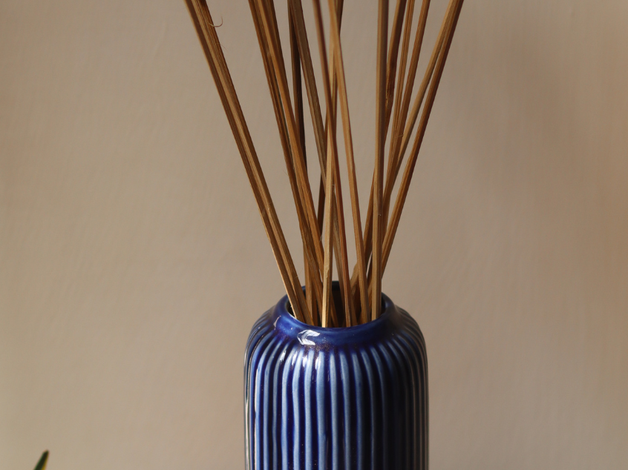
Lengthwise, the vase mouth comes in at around 6.2 cm.
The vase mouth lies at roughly 72.0 cm from the camera.
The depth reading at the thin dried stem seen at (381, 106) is 70.0 cm.
